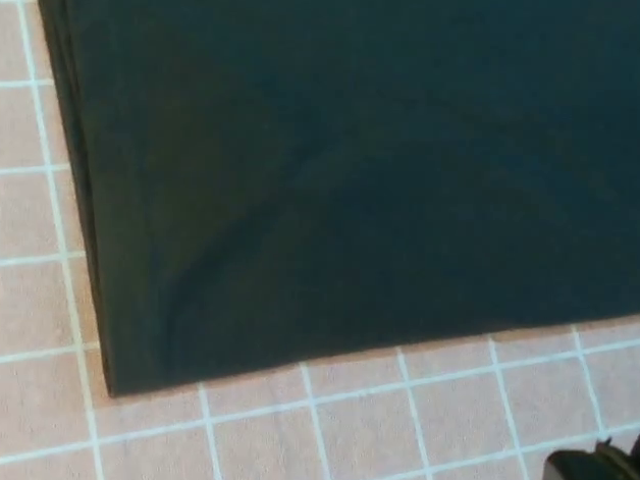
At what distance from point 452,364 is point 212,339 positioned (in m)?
0.120

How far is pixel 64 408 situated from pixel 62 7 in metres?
0.177

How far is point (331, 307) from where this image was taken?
1.376 feet

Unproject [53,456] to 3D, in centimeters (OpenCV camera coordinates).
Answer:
(-10.6, 8.6, 35.8)

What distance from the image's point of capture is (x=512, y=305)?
45.9 cm

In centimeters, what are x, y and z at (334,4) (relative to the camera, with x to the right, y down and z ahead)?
(0.7, -11.7, 46.5)

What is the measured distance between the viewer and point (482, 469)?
0.428 m

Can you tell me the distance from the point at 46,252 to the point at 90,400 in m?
0.065

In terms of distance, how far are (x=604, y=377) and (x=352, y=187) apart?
161 mm

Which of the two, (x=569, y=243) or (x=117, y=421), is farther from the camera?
(x=569, y=243)

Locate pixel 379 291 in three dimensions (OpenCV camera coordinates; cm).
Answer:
(2.8, 2.4, 43.2)

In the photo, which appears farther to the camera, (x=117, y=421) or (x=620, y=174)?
(x=620, y=174)

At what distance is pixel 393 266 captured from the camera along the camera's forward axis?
0.438 meters

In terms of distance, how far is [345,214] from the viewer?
0.434m

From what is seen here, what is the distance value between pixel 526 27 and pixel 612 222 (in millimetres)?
114

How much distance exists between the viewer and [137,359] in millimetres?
379

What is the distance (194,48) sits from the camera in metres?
0.428

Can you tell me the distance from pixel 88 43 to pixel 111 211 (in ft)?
0.248

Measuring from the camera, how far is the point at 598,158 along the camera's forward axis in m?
0.502

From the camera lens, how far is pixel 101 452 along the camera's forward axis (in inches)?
14.37
